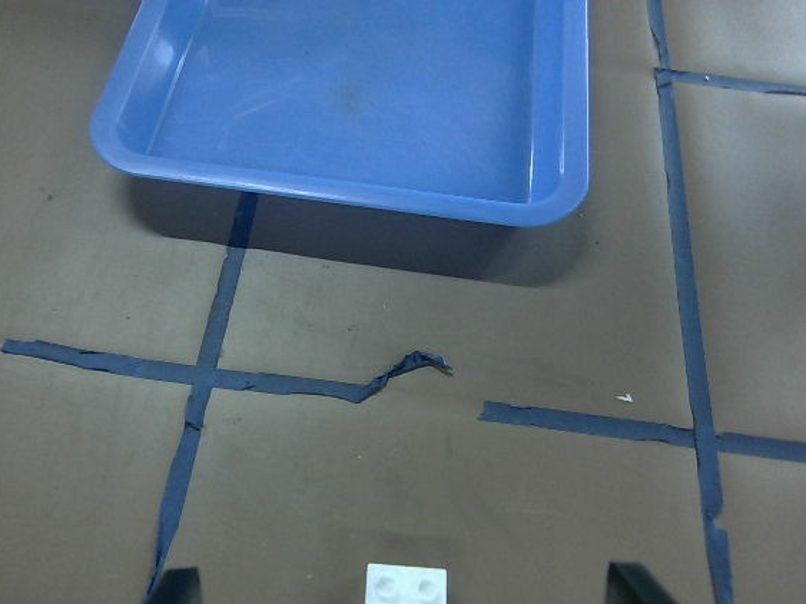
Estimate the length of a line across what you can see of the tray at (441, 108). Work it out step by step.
Physical size ~ 26.5 cm
Opposite edges: (95, 113), (587, 113)
Apparent size = 587 - 95 = 492 px
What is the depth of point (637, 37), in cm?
43.4
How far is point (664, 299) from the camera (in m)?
0.345
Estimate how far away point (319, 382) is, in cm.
32.1
